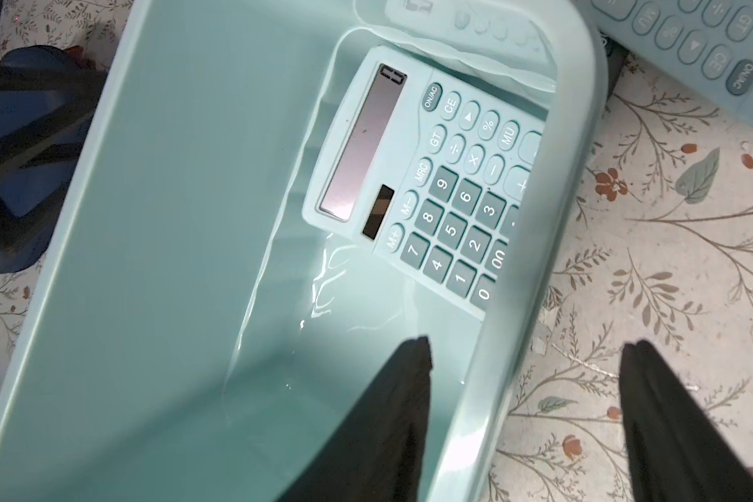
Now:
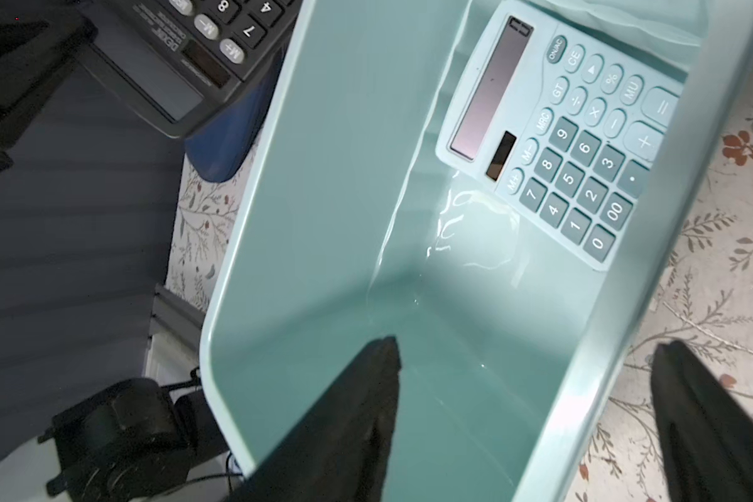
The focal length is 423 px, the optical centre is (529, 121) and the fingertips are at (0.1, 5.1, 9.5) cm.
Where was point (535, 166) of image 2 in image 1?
[416, 219]
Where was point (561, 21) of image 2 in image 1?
[435, 67]
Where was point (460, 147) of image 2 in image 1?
[331, 207]
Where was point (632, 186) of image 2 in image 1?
[513, 232]
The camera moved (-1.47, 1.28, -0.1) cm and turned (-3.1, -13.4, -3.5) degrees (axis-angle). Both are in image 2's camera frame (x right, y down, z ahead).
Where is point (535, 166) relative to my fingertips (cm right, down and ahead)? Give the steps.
Match in image 1: (416, 219)
Lens distortion: small
Corrected for the turn = (416, 219) rotated by (3.1, 13.4, 3.5) degrees = (513, 188)
Parallax in x = 513 - 535 = -22 px
Pixels from centre = 513 - 529 = -16 px
Depth = (focal length * move right - pixels from centre * move ahead) / parallax = (423 * (-1.47) - (-16) * (-0.1)) / (-22) = (-621.81 - 1.6) / (-22) = -623.41 / (-22) = 28.3 cm
Right of the camera ~ 0.4 cm
Down from the camera ~ 2.8 cm
From the fingertips = (right, down, depth) - fingertips = (0.4, 2.8, 28.3) - (0.1, 5.1, 9.5) = (0.3, -2.3, 18.8) cm
Between the fingers? no
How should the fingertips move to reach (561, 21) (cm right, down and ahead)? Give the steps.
Match in image 1: (435, 67)
Lens distortion: small
Corrected for the turn = (435, 67) rotated by (3.1, 13.4, 3.5) degrees = (539, 42)
Parallax in x = 539 - 561 = -22 px
Pixels from centre = 539 - 529 = 10 px
Depth = (focal length * move right - pixels from centre * move ahead) / parallax = (423 * (-1.47) - 10 * (-0.1)) / (-22) = (-621.81 - (-1)) / (-22) = -620.81 / (-22) = 28.2 cm
Right of the camera ~ 2.1 cm
Down from the camera ~ -6.2 cm
From the fingertips = (right, down, depth) - fingertips = (2.1, -6.2, 28.2) - (0.1, 5.1, 9.5) = (2.0, -11.3, 18.7) cm
Between the fingers? no
